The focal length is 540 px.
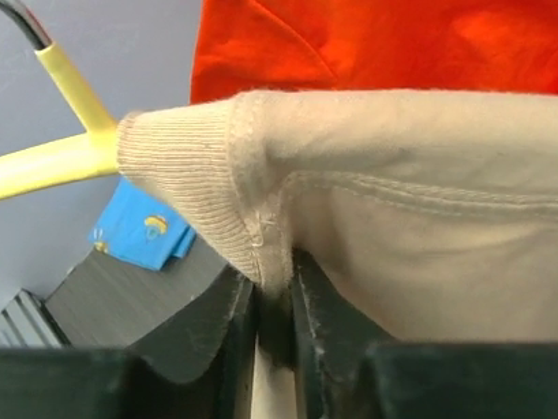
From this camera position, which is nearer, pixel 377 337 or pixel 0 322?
pixel 377 337

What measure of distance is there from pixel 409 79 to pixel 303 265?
0.298 meters

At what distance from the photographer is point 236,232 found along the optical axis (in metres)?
0.117

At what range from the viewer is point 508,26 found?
0.372 m

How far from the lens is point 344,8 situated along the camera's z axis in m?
0.333

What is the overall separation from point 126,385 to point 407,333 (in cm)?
13.2

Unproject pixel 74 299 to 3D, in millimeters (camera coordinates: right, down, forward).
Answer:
(-314, 138, 824)

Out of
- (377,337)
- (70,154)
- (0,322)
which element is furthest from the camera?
(0,322)

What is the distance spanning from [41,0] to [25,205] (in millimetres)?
302

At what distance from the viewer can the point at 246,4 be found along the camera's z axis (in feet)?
1.113

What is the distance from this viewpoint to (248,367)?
108 mm

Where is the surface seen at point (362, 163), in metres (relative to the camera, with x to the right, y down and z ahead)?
(0.018, -0.010, 0.118)

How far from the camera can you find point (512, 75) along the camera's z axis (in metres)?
0.394

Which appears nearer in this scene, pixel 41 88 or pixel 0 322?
pixel 41 88

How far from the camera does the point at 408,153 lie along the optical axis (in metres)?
0.115

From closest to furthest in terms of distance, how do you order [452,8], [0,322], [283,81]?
1. [452,8]
2. [283,81]
3. [0,322]

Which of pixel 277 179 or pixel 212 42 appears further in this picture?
pixel 212 42

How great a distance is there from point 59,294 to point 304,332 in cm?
84.0

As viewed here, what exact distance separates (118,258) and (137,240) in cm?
4.8

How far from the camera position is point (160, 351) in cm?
7.9

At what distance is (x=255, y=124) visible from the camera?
0.111 m

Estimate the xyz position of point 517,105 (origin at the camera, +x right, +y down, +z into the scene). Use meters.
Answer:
(0.051, -0.022, 0.113)

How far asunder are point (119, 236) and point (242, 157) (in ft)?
2.496
